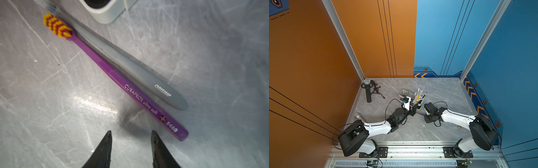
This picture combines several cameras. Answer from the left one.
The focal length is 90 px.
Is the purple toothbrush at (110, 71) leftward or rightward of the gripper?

left

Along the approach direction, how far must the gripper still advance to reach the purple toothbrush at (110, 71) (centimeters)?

About 3.2 cm.

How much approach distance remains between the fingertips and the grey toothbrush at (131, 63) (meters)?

Approx. 0.037 m.

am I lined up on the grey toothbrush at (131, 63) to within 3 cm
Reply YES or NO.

NO

